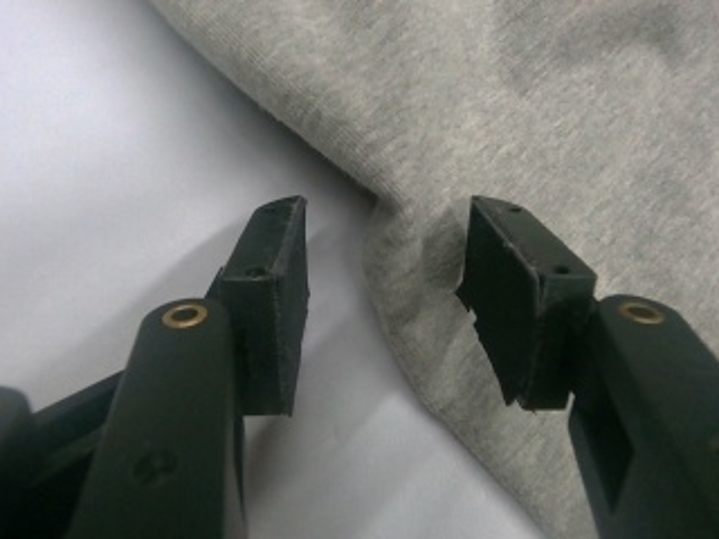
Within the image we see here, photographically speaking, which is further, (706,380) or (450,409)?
(450,409)

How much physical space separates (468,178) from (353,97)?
0.033m

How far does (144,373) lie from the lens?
60 mm

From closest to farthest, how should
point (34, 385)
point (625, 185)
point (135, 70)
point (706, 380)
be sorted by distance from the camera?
point (706, 380), point (34, 385), point (135, 70), point (625, 185)

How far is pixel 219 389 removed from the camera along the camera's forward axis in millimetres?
58

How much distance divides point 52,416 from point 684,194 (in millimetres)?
158

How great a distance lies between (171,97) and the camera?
0.112m

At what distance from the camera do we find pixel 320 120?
3.82 inches

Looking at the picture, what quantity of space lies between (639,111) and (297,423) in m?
0.131

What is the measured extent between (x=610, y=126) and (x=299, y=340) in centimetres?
10.8

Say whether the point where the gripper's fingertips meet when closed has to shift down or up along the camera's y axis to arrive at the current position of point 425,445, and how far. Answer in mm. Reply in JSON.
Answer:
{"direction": "down", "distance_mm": 42}

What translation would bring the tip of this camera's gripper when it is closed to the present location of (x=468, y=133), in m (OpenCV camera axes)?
(0.021, -0.028, 0.009)

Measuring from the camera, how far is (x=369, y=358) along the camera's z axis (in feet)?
0.350

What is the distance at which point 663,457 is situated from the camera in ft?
0.174

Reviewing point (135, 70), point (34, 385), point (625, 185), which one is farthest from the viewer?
point (625, 185)

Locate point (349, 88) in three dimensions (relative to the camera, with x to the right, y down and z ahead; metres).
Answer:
(-0.002, -0.038, 0.102)

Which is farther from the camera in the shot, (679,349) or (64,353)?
(64,353)

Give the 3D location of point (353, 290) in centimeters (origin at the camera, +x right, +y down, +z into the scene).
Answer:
(-0.1, 0.5, 10.6)

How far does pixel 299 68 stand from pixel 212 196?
3.3cm

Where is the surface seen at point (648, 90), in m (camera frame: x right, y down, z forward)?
(0.088, -0.054, 0.146)

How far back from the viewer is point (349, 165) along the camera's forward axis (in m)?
0.100

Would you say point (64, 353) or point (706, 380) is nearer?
point (706, 380)

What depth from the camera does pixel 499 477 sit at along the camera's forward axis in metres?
0.107

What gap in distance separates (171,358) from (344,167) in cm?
5.4

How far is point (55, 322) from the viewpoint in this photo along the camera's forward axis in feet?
0.305

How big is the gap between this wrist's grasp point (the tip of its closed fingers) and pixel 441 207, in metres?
0.016

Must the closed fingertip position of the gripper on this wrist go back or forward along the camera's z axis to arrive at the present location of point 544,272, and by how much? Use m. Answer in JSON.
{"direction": "back", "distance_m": 0.033}
